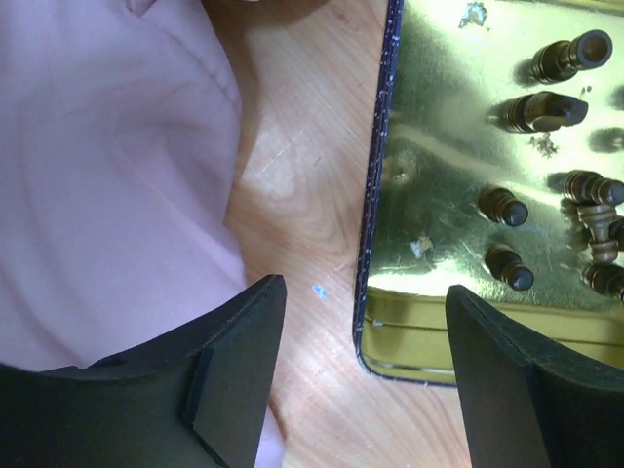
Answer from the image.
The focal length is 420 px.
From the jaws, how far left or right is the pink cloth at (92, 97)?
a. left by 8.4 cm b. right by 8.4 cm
a. left by 8.4 cm
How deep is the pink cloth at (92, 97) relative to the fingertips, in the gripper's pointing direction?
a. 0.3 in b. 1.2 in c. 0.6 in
b. 1.2 in
